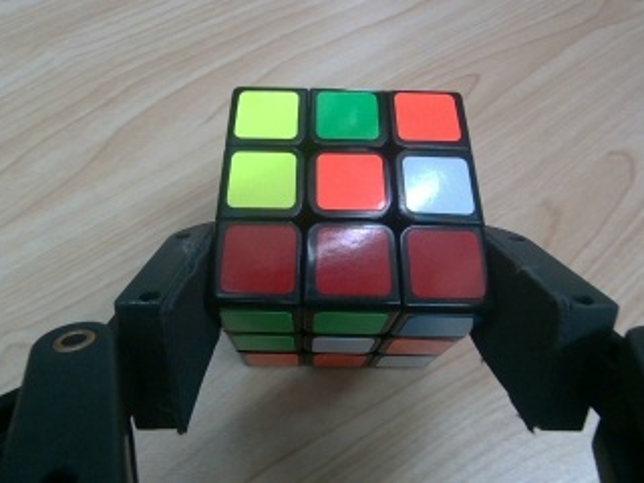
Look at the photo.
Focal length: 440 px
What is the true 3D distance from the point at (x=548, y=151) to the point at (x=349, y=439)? ~5.1 inches
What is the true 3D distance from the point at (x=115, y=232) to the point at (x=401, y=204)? ~4.3 inches
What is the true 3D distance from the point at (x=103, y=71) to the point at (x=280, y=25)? ~3.2 inches
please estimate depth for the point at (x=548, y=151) ~6.8 inches
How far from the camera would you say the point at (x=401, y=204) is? ~3.2 inches
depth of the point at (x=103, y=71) ~7.2 inches
